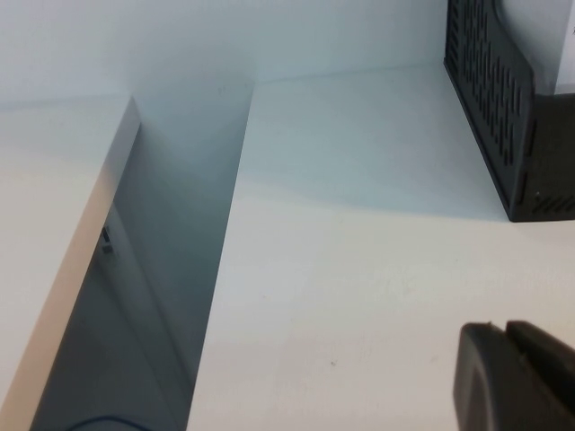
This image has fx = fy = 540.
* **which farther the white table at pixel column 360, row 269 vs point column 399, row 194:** Point column 399, row 194
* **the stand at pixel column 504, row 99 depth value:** 0.374 m
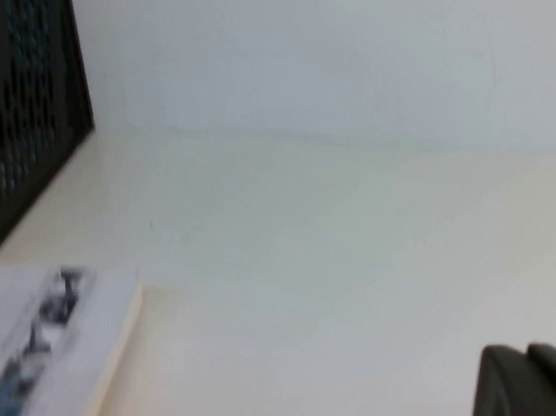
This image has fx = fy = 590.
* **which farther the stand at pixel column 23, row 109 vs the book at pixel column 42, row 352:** The stand
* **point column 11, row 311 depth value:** 0.374 m
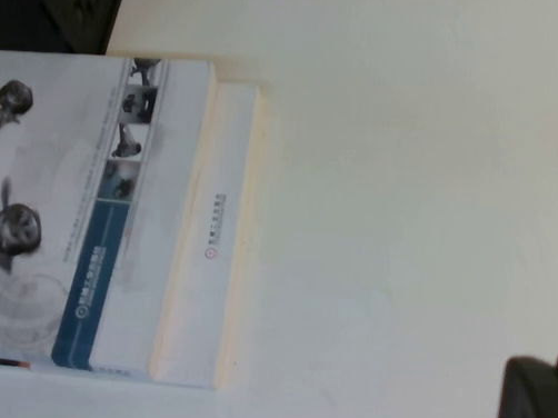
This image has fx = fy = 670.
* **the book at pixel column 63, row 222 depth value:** 0.377 m
